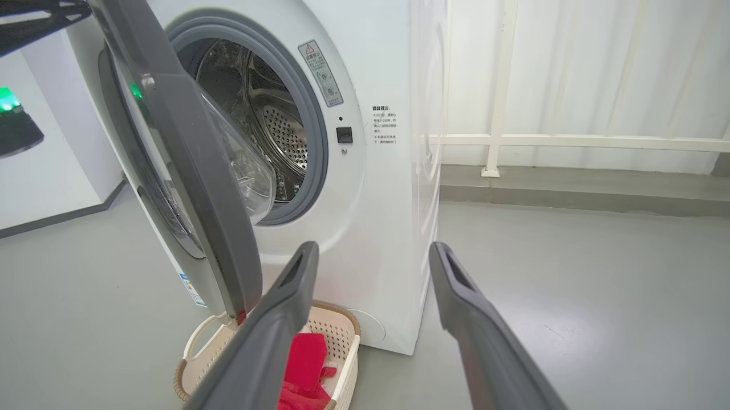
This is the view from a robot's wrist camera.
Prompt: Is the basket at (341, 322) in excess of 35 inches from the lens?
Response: no

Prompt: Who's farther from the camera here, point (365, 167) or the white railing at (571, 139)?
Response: the white railing at (571, 139)

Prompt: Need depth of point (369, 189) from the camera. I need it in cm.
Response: 39.5 centimeters

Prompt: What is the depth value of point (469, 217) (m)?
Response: 1.056 meters

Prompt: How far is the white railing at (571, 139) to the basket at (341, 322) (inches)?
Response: 41.3 inches

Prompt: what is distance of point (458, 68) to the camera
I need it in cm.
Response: 103.8 centimeters

